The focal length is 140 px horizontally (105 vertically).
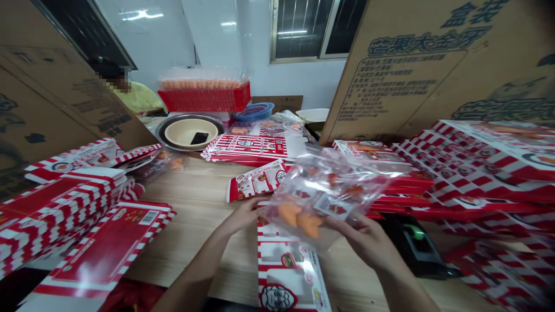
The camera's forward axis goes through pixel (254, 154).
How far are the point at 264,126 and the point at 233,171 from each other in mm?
396

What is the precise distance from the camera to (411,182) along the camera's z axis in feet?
0.875

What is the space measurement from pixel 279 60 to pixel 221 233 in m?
2.134

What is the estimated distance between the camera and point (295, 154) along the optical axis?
0.599 metres

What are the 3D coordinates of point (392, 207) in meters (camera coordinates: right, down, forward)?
(0.321, 0.164, 0.317)

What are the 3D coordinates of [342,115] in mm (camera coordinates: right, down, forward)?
(245, -146, 380)

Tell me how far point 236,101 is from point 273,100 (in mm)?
1409

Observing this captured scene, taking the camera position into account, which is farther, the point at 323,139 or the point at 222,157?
the point at 222,157

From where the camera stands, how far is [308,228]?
0.785 feet

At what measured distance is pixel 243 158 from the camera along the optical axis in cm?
58.2

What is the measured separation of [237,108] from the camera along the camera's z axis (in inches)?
29.60

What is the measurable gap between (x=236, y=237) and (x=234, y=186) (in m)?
0.197

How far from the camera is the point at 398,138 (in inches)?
16.15

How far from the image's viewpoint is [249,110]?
1.047 meters

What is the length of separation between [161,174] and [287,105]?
169.2 cm

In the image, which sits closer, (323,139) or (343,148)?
(343,148)

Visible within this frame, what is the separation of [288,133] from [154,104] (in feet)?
4.670

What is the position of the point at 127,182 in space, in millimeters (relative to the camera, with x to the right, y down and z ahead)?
(-434, 127, 468)

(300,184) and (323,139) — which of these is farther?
(323,139)

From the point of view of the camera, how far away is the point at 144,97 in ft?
3.988

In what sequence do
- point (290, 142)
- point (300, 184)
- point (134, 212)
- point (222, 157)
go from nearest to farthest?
1. point (300, 184)
2. point (134, 212)
3. point (222, 157)
4. point (290, 142)

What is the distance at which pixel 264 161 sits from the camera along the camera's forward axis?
58.4cm

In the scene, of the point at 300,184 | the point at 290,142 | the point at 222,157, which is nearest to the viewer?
the point at 300,184
